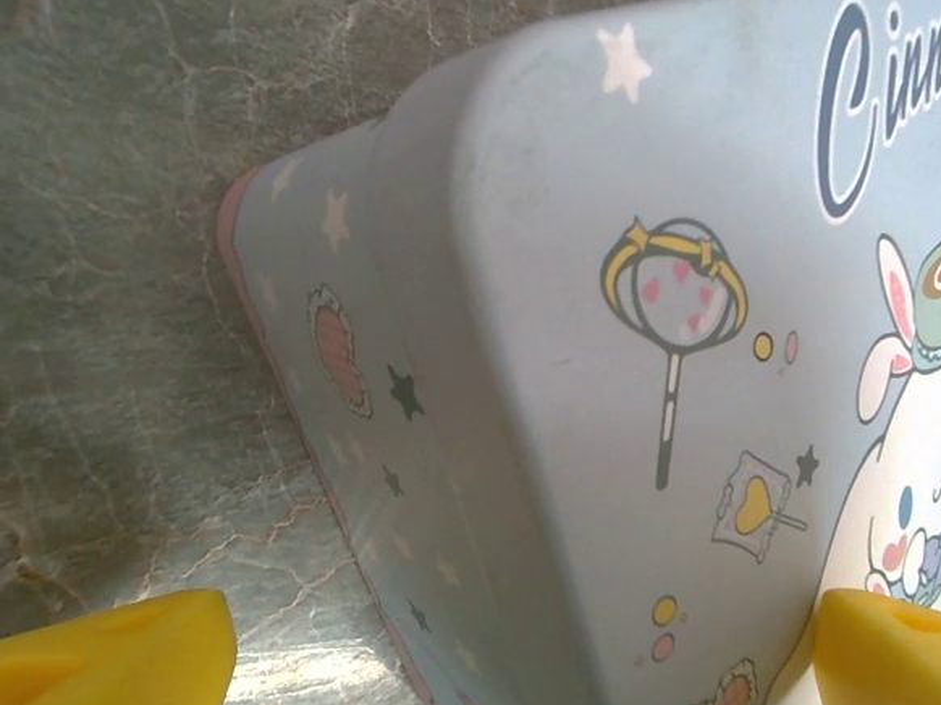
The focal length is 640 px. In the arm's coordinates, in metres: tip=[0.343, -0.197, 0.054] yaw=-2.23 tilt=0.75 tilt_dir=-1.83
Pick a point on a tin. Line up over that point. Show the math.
Tin: at (613, 320)
Spot straight below the gripper: (517, 621)
Offset right in the picture ≈ -0.013 m (measured parallel to the ground, though from here the point appears right of the landing spot)
Offset up in the picture ≈ 0.046 m
Picture right, in the arm's axes = (cos(yaw), sin(yaw)) = (cos(-2.23), sin(-2.23)) = (-0.612, -0.790)
Picture up, in the arm's axes = (-sin(yaw), cos(yaw)) = (0.790, -0.612)
Move = offset right · picture right + offset up · picture up = -0.013 · (-0.612, -0.790) + 0.046 · (0.790, -0.612) = (0.044, -0.018) m
New position = tip + move = (0.343, -0.197) + (0.044, -0.018) = (0.387, -0.215) m
Length of the move = √(0.044² + (-0.018)²) = 0.048 m
Lined up to begin with (within 0.02 m)? 0.048 ≥ 0.02, so no
